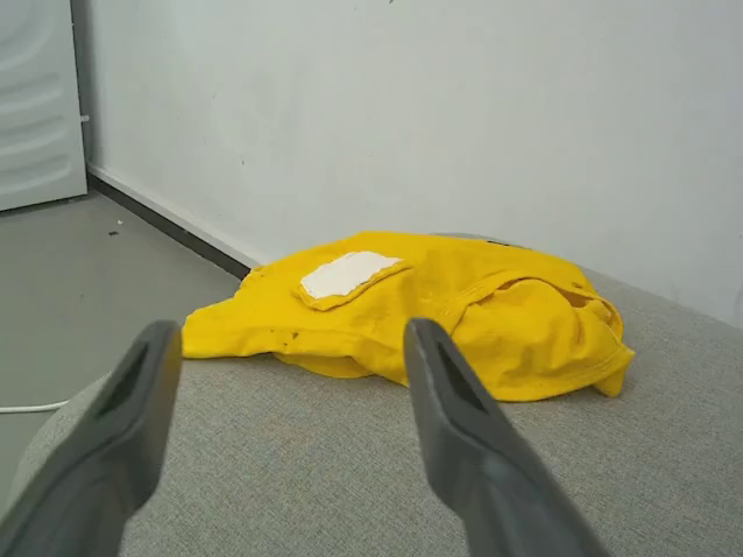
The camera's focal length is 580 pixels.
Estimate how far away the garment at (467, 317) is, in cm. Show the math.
True span ≈ 27.2 cm
Opposite edges: (239, 286), (621, 338)
Span in pixels = √((621 - 239)² + (338 - 286)²) = 386 px
Depth = focal length × true span / span in pixels = 580 × 27.2 / 386 = 40.9 cm
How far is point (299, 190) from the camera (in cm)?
102.2
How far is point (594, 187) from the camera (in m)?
0.67
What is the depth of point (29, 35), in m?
1.25
